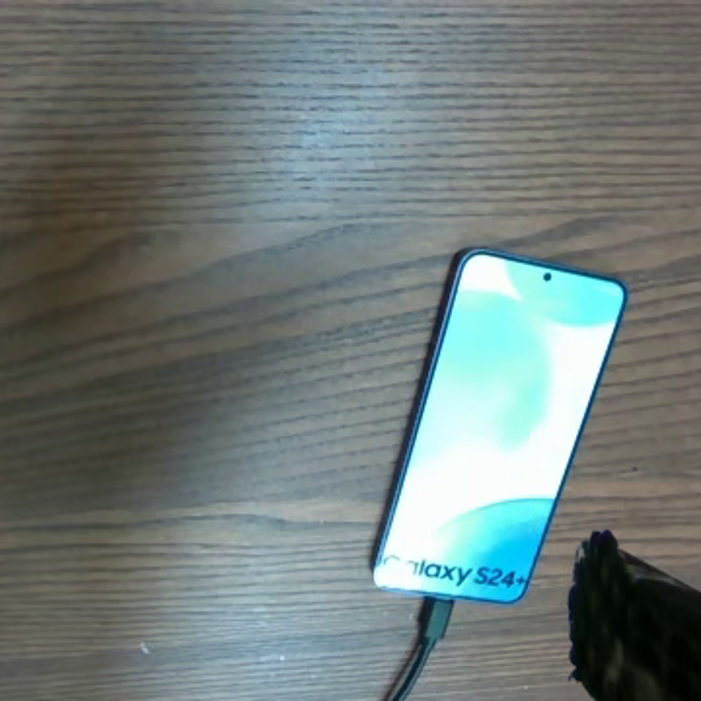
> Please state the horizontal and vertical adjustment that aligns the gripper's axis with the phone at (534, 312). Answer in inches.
It's 4.1 inches right and 1.1 inches down in the gripper's frame.
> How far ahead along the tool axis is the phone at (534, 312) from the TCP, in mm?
171 millimeters.
